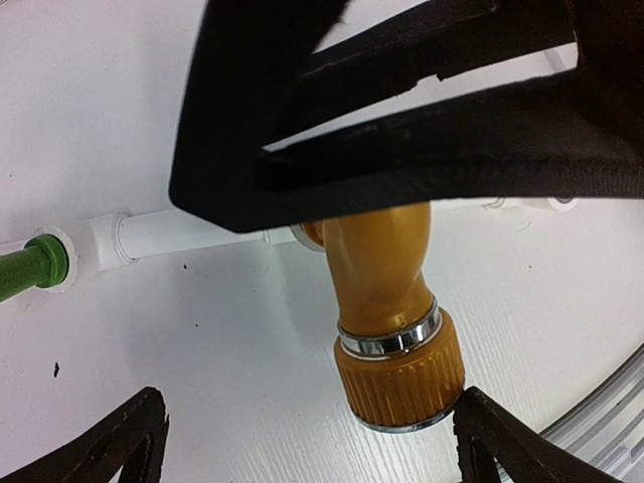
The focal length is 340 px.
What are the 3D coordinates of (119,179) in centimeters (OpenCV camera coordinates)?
(-13.8, -4.0, 21.5)

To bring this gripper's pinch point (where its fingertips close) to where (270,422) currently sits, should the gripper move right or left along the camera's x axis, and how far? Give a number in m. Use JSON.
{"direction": "left", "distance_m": 0.026}

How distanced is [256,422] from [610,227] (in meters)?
0.32

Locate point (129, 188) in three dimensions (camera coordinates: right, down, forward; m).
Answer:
(-0.128, -0.032, 0.214)

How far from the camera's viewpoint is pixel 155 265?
202 millimetres

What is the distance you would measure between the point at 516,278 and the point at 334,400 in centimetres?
14.8

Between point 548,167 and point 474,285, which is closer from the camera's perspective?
point 548,167

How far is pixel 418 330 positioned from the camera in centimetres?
8.3

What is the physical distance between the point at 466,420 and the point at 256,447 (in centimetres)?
14.3

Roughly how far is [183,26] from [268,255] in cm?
22.0

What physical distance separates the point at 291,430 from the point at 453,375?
13.4cm

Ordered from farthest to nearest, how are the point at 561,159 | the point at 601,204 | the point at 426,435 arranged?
the point at 601,204 > the point at 426,435 > the point at 561,159

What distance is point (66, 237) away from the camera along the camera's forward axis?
0.15 metres

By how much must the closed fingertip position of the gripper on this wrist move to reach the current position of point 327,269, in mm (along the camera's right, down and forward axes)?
(8, -31, 113)

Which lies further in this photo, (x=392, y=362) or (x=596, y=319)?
(x=596, y=319)

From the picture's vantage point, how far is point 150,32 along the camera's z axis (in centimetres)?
24.9

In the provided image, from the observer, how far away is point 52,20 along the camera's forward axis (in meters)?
0.26

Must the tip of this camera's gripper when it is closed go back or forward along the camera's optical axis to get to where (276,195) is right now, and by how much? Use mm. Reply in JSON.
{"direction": "back", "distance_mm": 48}

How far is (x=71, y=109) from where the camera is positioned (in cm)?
22.9

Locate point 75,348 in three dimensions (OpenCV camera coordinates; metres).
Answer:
(-0.161, 0.077, 0.186)

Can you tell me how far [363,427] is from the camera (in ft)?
0.60

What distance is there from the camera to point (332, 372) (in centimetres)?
19.2

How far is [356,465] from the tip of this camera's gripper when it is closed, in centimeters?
12.6

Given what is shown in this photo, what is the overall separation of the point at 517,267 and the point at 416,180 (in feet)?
0.71

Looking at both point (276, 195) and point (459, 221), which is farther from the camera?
point (459, 221)

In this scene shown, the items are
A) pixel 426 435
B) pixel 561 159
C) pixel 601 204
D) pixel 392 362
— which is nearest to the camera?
pixel 561 159

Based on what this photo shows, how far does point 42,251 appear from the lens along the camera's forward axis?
0.14 meters
